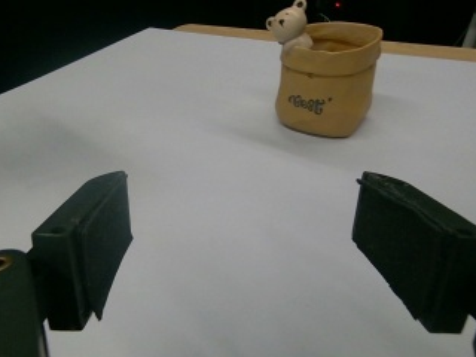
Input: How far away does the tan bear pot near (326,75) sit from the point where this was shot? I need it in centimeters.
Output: Roughly 24.7 cm from the viewpoint.
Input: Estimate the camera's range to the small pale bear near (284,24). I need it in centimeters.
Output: 24.5 cm or so.
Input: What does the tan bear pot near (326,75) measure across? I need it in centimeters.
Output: It's about 7.4 cm across.
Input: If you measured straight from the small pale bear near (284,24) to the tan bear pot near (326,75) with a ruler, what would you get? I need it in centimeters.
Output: Approximately 5.0 cm.
